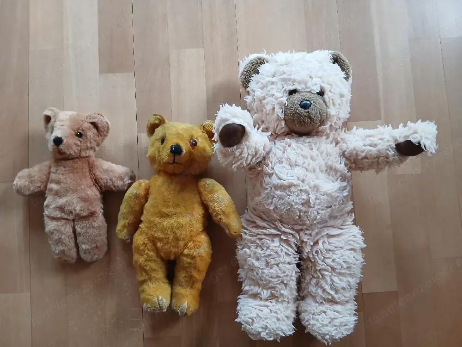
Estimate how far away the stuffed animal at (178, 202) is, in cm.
59.0
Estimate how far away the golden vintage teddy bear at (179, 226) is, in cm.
59.0
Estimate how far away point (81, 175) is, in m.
0.56
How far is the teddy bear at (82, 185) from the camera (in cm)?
60.3
